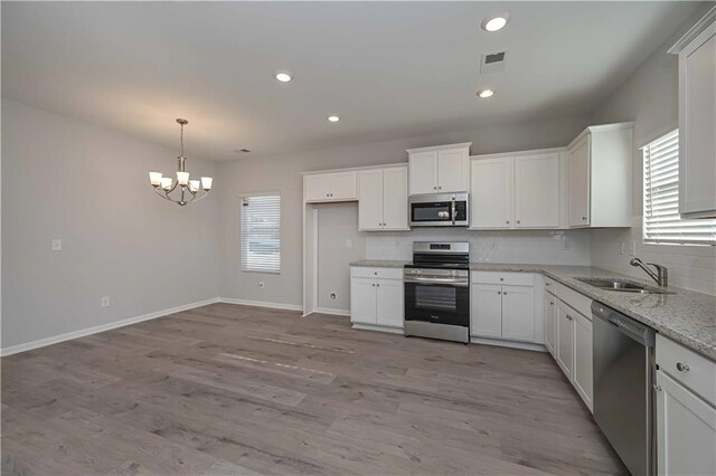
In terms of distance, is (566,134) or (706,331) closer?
(706,331)

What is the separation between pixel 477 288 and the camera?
3582 millimetres

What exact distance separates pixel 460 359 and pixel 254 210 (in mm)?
4417

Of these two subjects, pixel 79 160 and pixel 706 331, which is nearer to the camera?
pixel 706 331

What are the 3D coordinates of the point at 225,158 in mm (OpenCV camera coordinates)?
(-2546, -1536, 5613)

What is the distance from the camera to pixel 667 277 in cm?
221

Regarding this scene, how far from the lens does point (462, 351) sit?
3.38 metres

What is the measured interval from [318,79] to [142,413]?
317 centimetres

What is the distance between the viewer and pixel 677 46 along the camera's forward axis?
5.15 feet

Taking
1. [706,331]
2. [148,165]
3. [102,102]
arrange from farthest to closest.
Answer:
1. [148,165]
2. [102,102]
3. [706,331]

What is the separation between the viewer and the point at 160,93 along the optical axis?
9.98 ft

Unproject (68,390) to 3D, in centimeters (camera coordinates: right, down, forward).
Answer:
(-252, 133, 255)

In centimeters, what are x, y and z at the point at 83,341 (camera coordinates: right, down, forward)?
(-348, 131, 370)

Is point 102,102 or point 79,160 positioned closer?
point 102,102

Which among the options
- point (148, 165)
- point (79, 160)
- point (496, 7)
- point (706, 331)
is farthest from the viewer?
point (148, 165)

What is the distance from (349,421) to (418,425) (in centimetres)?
50

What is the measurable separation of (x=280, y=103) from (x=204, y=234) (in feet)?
11.4

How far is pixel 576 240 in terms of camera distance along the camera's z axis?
367cm

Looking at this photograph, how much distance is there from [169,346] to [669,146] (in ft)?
17.2

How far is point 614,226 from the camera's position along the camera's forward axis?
275 centimetres

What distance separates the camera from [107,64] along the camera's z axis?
2527 millimetres

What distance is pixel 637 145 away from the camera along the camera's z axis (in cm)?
261

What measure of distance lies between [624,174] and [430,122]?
213 centimetres
